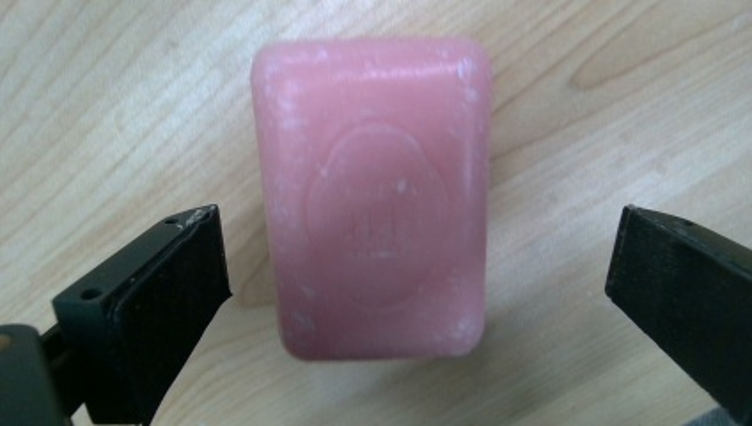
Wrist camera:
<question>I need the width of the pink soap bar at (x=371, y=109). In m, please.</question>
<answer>0.050 m.</answer>
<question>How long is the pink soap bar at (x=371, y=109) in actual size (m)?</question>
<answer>0.073 m.</answer>
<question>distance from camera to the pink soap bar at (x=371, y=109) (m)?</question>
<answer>0.081 m.</answer>
